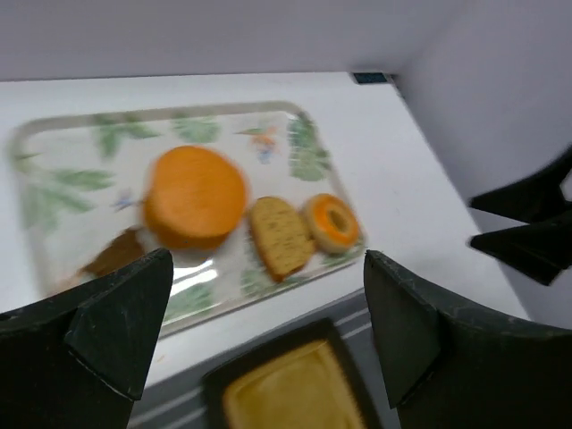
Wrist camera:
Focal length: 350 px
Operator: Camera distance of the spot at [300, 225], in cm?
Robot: 51 cm
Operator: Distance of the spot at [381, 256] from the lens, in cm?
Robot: 13 cm
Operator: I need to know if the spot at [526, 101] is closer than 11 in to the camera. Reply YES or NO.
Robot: NO
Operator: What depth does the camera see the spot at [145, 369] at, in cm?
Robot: 12 cm
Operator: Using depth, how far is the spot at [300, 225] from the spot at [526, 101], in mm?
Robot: 509 mm
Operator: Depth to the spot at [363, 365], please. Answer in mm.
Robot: 490 mm
